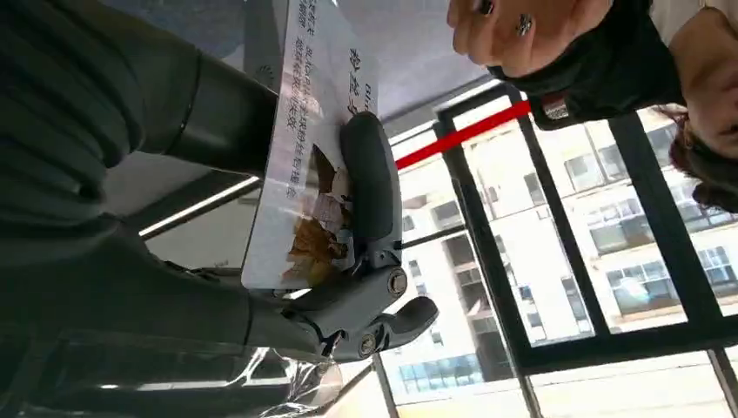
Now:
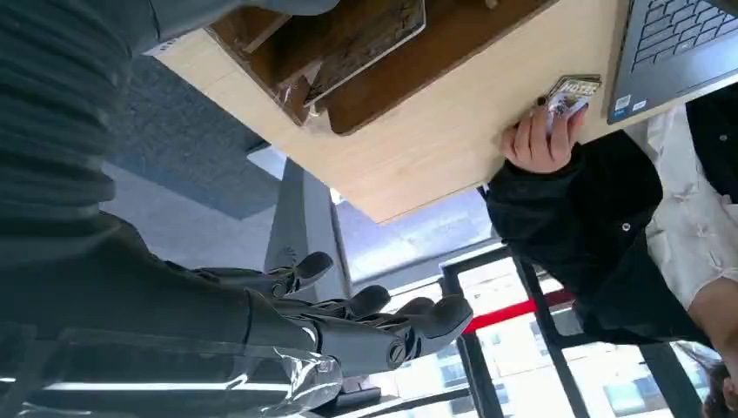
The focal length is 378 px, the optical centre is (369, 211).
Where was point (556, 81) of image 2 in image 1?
out of view
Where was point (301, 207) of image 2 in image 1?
[271, 21]
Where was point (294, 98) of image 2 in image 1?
out of view
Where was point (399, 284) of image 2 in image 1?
[393, 133]
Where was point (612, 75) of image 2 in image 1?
out of view
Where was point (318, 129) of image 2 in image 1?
out of view
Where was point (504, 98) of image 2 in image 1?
out of view
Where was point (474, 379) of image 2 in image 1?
[469, 215]
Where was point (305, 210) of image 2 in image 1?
[276, 23]
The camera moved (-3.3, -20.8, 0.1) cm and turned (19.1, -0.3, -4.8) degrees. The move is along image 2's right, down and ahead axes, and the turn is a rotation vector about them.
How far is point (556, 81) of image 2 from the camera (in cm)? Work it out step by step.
Match in image 1: out of view, so can't triangulate
Depth by eye ≈ 42.9 cm
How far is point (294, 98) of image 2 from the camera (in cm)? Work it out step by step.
Match in image 1: out of view, so can't triangulate
Depth by eye ≈ 20.3 cm
